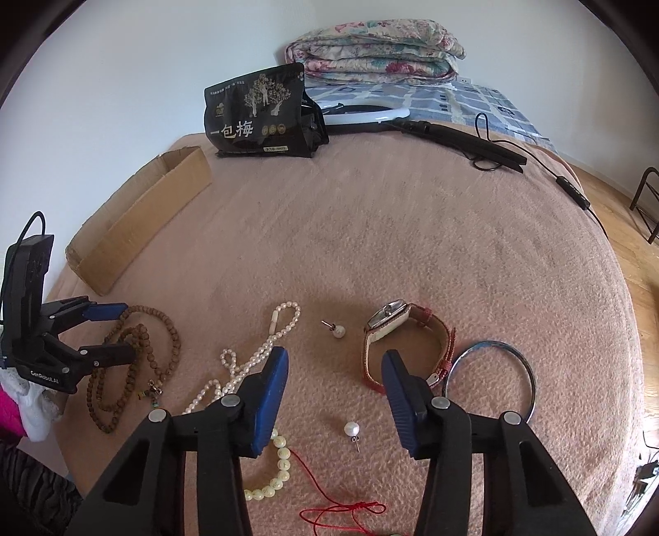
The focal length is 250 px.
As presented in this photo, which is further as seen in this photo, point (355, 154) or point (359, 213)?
point (355, 154)

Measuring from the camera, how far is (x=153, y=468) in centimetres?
4.0

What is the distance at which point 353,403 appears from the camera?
14.2 centimetres

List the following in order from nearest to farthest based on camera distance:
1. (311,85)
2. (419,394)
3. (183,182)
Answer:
(419,394)
(183,182)
(311,85)

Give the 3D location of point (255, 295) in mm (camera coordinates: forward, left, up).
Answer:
(201, 61, -7)

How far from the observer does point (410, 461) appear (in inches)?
4.53

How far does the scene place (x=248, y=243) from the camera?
241 mm

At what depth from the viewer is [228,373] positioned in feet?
0.539

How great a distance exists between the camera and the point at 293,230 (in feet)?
0.792

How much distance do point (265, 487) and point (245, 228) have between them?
0.240 m

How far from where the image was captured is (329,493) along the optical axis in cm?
11.0

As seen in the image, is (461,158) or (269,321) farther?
(461,158)

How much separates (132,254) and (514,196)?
1.644 feet

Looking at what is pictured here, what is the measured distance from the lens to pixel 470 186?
256mm

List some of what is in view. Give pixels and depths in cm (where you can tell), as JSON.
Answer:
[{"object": "cream bead bracelet", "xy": [271, 474]}, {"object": "folded quilt", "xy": [374, 50]}, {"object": "black printed bag", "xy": [260, 115], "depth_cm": 33.1}, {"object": "metal bangle", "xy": [490, 379]}, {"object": "pearl earring", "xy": [351, 429], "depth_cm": 13.0}, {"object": "pearl necklace", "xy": [255, 358]}]

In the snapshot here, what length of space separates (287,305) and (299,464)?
4.47 inches

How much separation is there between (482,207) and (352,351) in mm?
208

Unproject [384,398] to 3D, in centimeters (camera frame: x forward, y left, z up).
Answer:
(14.0, -3.2, -6.8)
